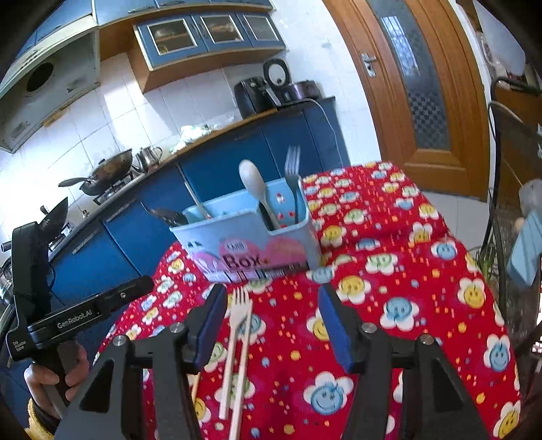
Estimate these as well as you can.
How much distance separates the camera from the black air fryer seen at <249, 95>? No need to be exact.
108 cm
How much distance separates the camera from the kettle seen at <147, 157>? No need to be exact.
97 cm
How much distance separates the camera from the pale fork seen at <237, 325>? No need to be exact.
22 cm
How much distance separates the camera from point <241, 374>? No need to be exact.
17 cm
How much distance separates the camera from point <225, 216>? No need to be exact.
23 cm
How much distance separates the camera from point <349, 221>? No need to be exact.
31 cm
